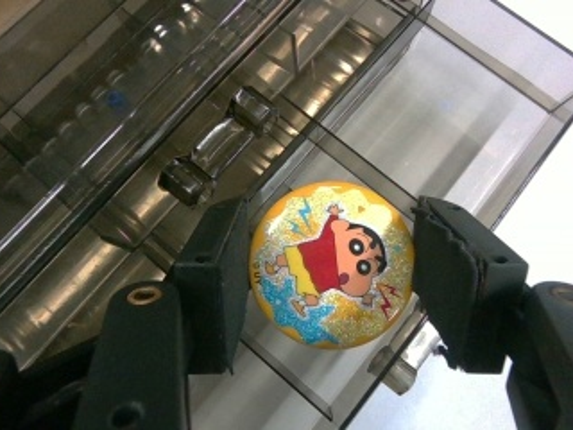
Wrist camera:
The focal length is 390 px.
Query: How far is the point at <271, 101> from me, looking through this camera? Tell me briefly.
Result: Maybe 99 mm.
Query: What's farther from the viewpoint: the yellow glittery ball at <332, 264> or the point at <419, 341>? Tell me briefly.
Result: The farther one is the point at <419, 341>.
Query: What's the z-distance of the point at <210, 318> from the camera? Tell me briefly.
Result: 73 mm or so.
